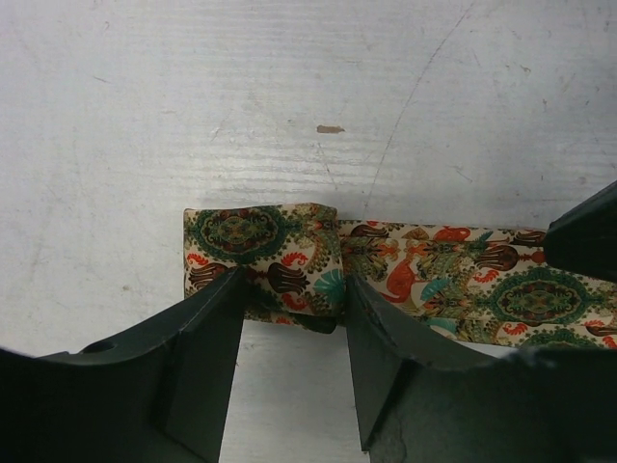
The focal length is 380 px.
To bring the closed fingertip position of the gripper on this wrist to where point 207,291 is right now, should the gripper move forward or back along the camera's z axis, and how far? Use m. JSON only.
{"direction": "back", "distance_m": 0.033}

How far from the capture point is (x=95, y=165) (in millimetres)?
180

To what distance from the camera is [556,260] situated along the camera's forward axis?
0.392 feet

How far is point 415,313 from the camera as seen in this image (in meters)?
0.167

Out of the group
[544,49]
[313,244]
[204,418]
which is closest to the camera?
[204,418]

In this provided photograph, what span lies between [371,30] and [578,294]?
147 millimetres

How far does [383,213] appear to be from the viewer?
17.5cm

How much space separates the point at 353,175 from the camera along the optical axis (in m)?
0.174

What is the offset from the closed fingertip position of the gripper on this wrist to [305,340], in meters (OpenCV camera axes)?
(0.004, 0.033, 0.032)

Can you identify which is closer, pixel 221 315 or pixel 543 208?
pixel 221 315

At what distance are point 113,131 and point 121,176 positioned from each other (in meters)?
0.021

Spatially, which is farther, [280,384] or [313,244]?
[280,384]

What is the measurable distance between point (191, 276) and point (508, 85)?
0.528ft

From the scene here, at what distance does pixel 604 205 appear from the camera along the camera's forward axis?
10.3 cm

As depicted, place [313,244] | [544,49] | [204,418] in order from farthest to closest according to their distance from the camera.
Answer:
[544,49] → [313,244] → [204,418]

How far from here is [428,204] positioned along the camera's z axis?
173 mm

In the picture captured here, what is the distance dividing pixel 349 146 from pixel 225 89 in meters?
0.063

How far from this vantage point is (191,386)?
8.5cm

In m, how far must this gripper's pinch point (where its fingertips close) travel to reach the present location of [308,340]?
0.046

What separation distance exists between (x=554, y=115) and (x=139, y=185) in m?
0.193

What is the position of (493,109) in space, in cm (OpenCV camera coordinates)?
(8.4, -5.7, 16.9)

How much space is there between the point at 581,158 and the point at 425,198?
7.1cm

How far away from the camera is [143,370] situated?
0.201 ft

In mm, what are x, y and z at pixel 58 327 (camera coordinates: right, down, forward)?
(-124, 46, 188)

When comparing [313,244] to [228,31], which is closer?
[313,244]

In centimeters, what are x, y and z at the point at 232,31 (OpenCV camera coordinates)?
(-3.4, -9.3, 17.2)

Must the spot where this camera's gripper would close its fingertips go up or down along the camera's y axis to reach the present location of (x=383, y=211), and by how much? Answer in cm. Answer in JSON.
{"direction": "up", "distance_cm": 2.8}
